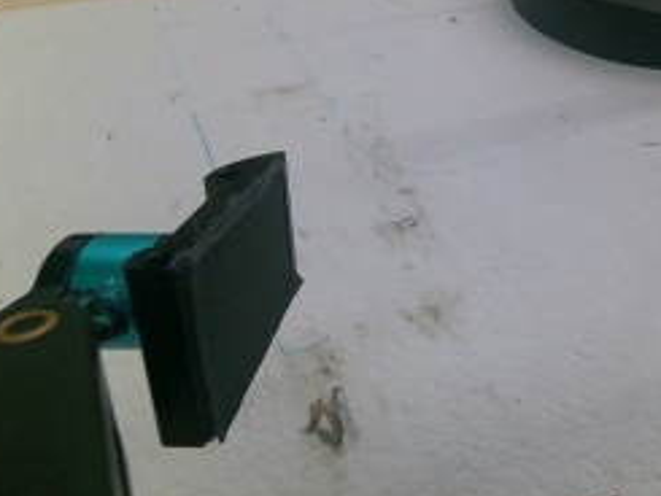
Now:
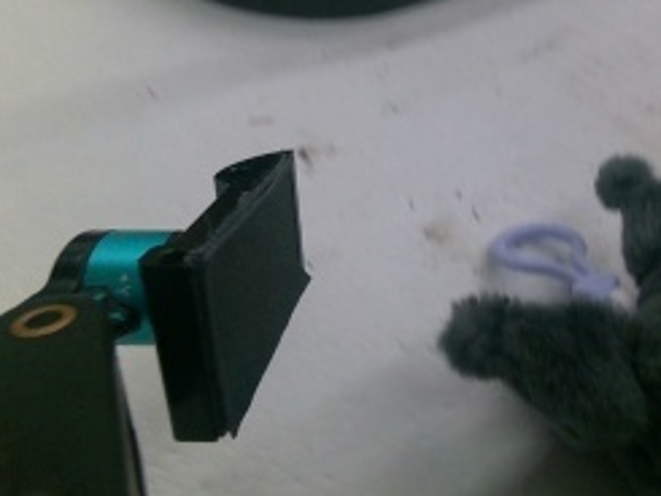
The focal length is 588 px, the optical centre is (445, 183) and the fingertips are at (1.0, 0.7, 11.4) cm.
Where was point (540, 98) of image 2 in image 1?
out of view
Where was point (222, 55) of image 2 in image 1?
[603, 93]
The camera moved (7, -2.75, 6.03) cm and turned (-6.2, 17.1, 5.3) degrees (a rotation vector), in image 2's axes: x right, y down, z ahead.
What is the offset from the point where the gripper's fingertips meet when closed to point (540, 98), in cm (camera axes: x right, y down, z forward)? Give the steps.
Same point in image 1: out of view, so can't triangulate
Estimated depth: about 24.2 cm
Right of the camera = (x - centre x) * depth / focal length = (540 - 445) * 24.2 / 588 = 3.9 cm
Down from the camera = (y - centre y) * depth / focal length = (98 - 183) * 24.2 / 588 = -3.5 cm
From the fingertips = (right, down, depth) - fingertips = (3.9, -3.5, 24.2) - (1.0, 0.7, 11.4) = (2.9, -4.2, 12.8) cm
Between the fingers? no
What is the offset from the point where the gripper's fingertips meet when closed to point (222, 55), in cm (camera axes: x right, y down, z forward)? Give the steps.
Same point in image 1: (603, 93)
Lens distortion: small
Corrected for the turn = (603, 93) rotated by (6.2, -17.1, -5.3) degrees = (414, 24)
Shift in x = 414 - 222 = 192 px
Pixels from centre = 414 - 445 = -31 px
Depth = (focal length * move right - pixels from centre * move ahead) / shift = (588 * 7 - (-31) * 6.03) / 192 = (4116 - (-186.93)) / 192 = 4302.93 / 192 = 22.4 cm
Right of the camera = (x - centre x) * depth / focal length = (222 - 445) * 22.4 / 588 = -8.5 cm
Down from the camera = (y - centre y) * depth / focal length = (55 - 183) * 22.4 / 588 = -4.9 cm
From the fingertips = (right, down, depth) - fingertips = (-8.5, -4.9, 22.4) - (1.0, 0.7, 11.4) = (-9.5, -5.6, 11.0) cm
Between the fingers? no
